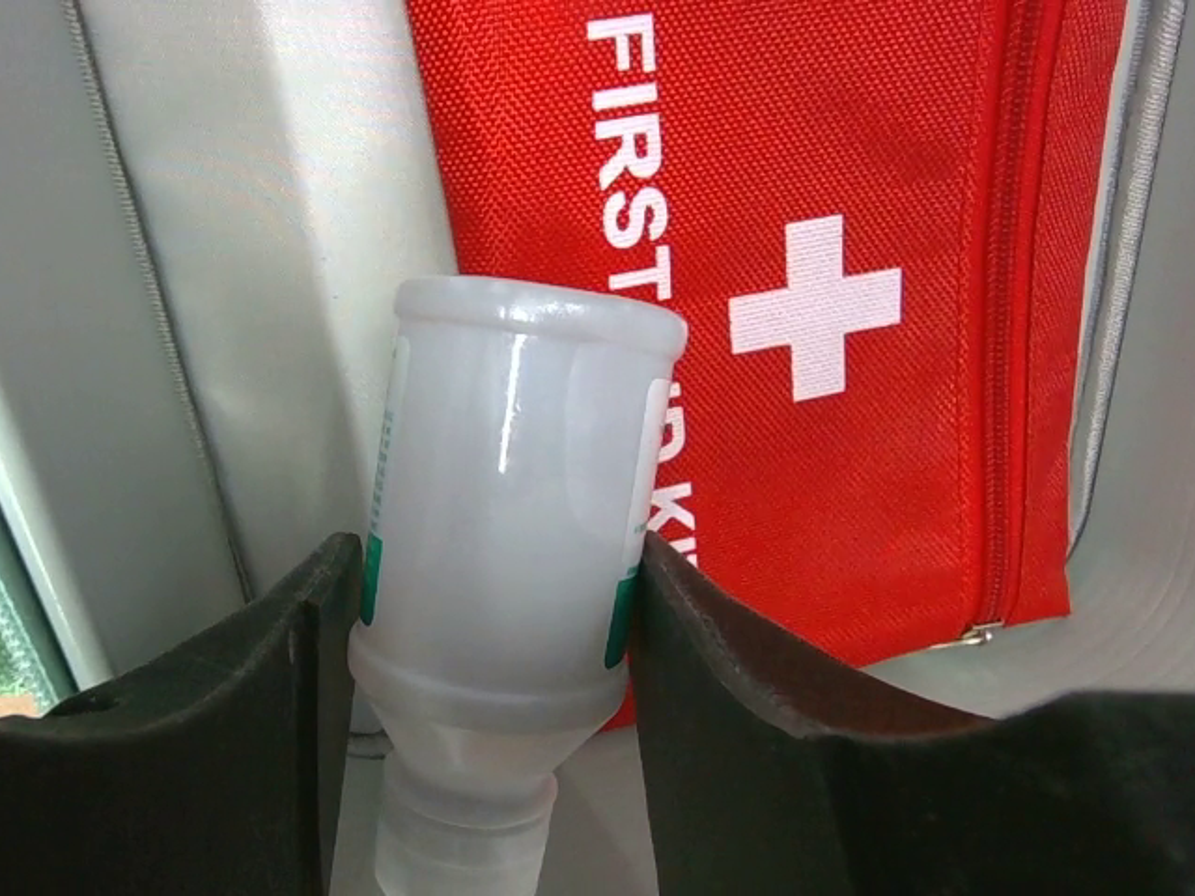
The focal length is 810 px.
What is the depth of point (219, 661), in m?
0.086
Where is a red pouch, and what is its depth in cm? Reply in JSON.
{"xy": [815, 279], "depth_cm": 15.7}
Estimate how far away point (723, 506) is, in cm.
17.0
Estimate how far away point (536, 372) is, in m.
0.108
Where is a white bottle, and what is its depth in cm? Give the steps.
Position in the image: (518, 467)
Endpoints: (365, 576), (629, 612)
Size in pixels = sqrt((629 - 365)^2 + (612 - 576)^2) = 266 px
Actual size ≈ 3.9 cm
Depth = focal length * actual size / size in pixels = 810 * 3.9 / 266 = 11.9 cm
